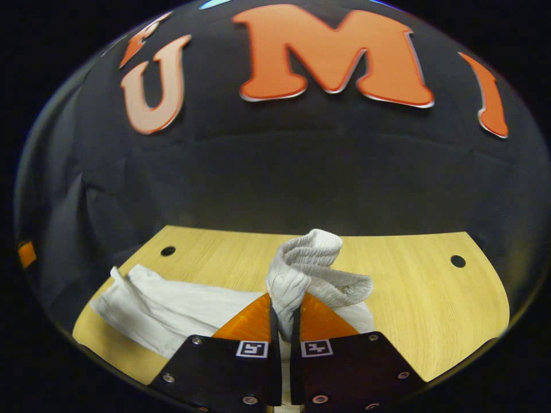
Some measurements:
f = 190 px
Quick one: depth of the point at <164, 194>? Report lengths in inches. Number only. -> 21.4
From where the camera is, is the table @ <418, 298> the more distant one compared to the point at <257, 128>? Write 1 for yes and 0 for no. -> 0
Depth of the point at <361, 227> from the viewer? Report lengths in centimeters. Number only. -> 44.8
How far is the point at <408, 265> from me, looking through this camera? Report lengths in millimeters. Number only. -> 314
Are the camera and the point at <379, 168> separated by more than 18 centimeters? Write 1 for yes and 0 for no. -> 1
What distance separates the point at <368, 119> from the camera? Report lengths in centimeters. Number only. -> 31.8
